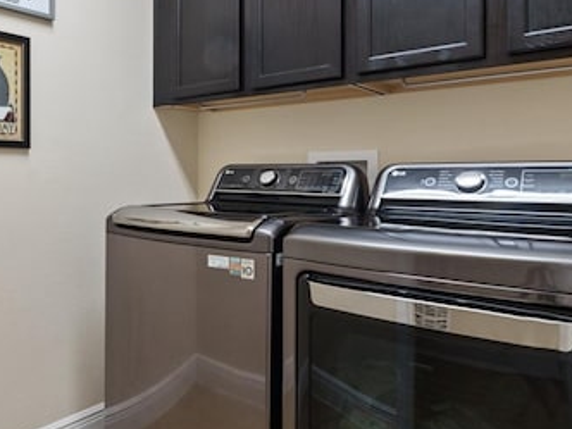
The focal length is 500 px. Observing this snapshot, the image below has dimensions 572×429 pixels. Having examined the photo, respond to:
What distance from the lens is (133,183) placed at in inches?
82.4

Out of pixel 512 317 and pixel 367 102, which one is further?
pixel 367 102

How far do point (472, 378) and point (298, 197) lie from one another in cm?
90

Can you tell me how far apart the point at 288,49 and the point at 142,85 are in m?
0.73

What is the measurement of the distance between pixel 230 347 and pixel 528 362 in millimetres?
662

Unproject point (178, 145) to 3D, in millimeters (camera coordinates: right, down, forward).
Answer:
(-530, -336, 2352)

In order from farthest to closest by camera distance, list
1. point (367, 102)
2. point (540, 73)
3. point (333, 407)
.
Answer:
1. point (367, 102)
2. point (540, 73)
3. point (333, 407)

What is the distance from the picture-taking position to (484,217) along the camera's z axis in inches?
58.7

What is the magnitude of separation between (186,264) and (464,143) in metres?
1.07

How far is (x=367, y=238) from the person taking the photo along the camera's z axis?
1.17 m

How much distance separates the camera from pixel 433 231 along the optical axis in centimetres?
119

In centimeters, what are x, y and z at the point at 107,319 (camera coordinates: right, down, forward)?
(-61, 35, 163)

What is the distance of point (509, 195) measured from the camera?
4.94ft

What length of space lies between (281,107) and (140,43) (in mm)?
690

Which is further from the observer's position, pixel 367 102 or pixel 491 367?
pixel 367 102

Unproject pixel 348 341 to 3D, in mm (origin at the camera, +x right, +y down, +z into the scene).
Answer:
(131, 286, 1199)

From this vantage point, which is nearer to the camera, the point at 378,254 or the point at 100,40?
the point at 378,254

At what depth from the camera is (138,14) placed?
207 centimetres

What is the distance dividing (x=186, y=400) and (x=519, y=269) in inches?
36.2

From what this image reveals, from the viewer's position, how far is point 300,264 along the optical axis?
4.07 ft

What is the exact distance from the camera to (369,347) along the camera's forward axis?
1.18m

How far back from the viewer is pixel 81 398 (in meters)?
1.93

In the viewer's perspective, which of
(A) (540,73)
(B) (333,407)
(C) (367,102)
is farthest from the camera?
(C) (367,102)
